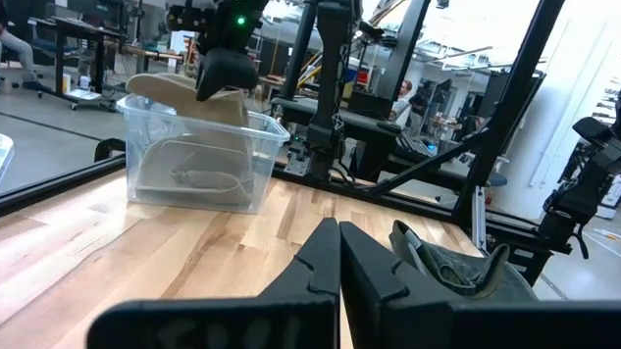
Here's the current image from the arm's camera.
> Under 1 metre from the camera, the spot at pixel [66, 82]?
No.
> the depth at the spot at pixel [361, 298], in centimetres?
7.5
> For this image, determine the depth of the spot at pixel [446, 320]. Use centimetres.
3.9
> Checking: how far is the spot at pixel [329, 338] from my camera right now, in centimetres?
3.6
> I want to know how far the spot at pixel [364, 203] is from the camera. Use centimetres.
72.3
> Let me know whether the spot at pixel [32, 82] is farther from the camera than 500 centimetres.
No.
